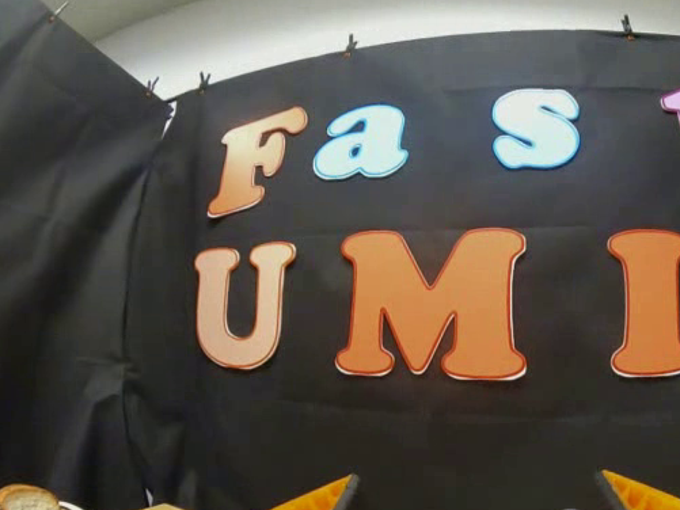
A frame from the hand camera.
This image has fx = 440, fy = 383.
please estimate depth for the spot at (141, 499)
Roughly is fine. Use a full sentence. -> The distance from the camera to the spot at (141, 499) is 98 cm.
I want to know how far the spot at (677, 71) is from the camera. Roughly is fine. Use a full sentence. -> The camera depth at the spot at (677, 71) is 78 cm.
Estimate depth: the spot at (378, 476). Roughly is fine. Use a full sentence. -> The spot at (378, 476) is at a depth of 76 cm.
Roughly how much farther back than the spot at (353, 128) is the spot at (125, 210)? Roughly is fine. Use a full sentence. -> The depth of the spot at (125, 210) minus the depth of the spot at (353, 128) comes out to 21 cm.
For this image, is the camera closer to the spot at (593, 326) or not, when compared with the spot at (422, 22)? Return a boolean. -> true
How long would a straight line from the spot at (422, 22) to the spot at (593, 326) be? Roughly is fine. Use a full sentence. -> A string stretched from the spot at (422, 22) to the spot at (593, 326) would measure 124 cm.
